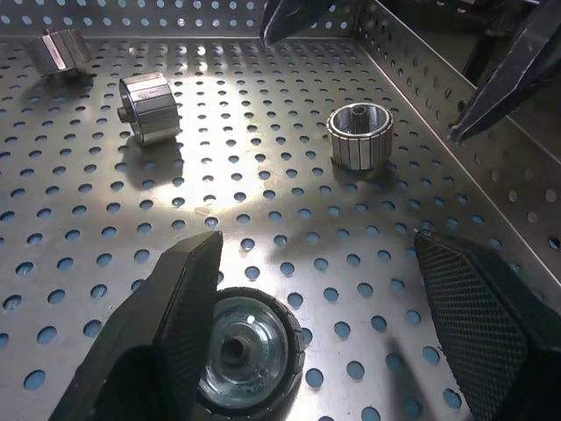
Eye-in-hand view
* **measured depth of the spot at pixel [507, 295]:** 7 centimeters
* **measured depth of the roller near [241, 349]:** 11 centimeters
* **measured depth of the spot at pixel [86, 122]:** 21 centimeters
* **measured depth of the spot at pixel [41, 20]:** 28 centimeters
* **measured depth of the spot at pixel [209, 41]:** 30 centimeters
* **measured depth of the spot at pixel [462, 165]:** 20 centimeters
